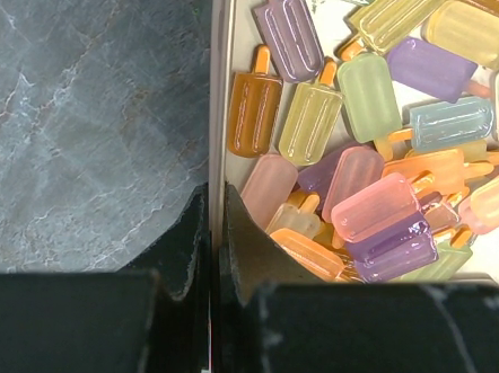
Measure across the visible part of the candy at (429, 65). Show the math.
True size ~ 1.5 cm
Edge pixels: (419, 90), (438, 47)
Size in pixels = sqrt((438 - 419)**2 + (90 - 47)**2) = 47 px
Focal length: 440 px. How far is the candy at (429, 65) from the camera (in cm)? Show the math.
Depth = focal length * true size / size in pixels = 440 * 1.5 / 47 = 14.0 cm
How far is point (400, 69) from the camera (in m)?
0.14
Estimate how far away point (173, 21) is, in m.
0.16
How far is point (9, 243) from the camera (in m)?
0.20
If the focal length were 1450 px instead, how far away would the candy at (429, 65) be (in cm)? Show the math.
Depth = focal length * true size / size in pixels = 1450 * 1.5 / 47 = 46.3 cm
